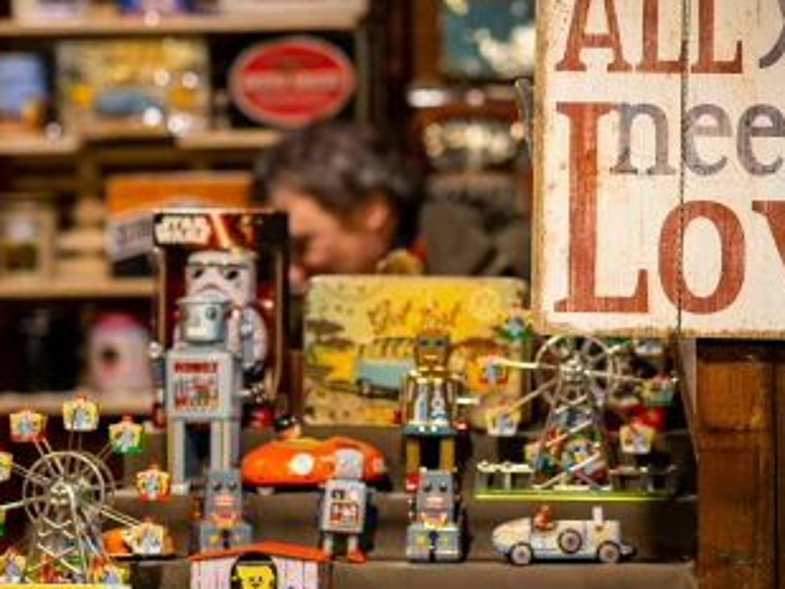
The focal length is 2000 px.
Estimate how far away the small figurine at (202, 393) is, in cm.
390.4
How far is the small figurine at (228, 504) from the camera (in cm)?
377.3
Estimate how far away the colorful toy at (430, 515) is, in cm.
377.0
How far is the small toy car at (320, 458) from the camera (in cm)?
388.1
